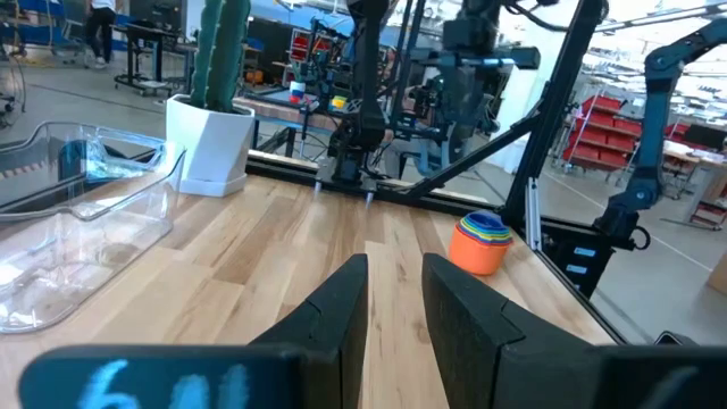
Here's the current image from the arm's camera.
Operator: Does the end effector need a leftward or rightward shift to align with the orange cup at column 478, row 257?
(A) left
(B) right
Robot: (B) right
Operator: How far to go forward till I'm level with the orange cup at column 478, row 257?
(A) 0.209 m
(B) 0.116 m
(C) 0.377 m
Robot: (C) 0.377 m
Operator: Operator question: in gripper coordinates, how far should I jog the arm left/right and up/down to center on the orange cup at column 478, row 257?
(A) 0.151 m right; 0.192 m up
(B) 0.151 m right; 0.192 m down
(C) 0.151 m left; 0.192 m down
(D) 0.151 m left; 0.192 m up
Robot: (B) 0.151 m right; 0.192 m down
